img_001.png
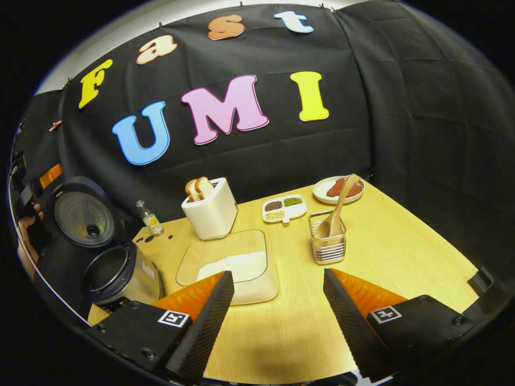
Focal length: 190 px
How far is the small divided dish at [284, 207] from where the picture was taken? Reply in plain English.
I'd estimate 66.5 centimeters.
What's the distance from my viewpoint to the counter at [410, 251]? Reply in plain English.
It's roughly 28.9 centimeters from the lens.
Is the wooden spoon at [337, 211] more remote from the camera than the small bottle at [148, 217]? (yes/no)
no
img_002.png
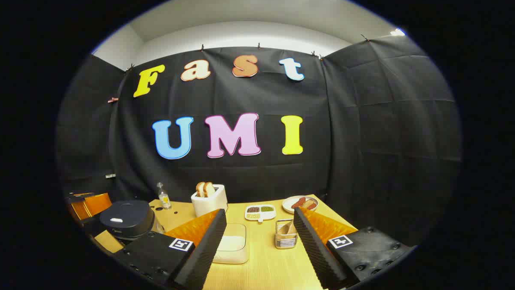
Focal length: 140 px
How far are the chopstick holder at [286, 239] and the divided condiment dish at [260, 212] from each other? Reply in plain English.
The distance is about 32.3 centimeters.
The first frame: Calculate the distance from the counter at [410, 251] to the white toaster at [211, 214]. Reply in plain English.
My estimate is 58.0 centimeters.
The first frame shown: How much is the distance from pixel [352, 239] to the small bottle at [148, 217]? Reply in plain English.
Around 78.9 centimeters, point to point.
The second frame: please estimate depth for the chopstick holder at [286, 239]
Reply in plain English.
I'd say 33.3 centimeters.
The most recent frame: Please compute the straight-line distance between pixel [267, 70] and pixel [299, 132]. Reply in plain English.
Somewhere around 63.6 centimeters.
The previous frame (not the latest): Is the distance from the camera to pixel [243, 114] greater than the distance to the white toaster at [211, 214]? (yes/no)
yes
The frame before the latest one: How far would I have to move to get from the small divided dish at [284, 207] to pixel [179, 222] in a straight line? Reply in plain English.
Best guess: 51.7 centimeters.
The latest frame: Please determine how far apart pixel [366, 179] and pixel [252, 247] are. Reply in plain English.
Straight line: 91.1 centimeters.
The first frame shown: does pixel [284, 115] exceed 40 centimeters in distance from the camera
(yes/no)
yes
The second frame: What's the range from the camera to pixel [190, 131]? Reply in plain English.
Maybe 83.5 centimeters.
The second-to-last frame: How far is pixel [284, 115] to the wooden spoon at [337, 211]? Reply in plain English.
I get 62.7 centimeters.
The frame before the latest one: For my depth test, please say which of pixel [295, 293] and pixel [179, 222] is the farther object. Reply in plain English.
pixel [179, 222]
